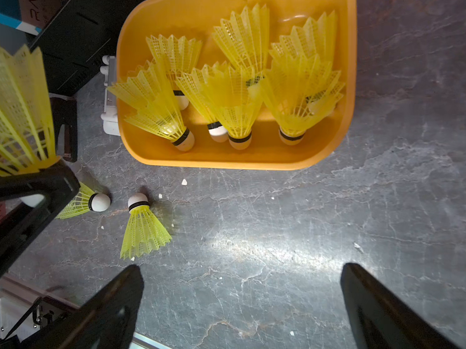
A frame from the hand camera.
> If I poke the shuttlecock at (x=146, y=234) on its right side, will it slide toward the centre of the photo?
no
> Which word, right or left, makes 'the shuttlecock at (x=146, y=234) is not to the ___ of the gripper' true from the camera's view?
right
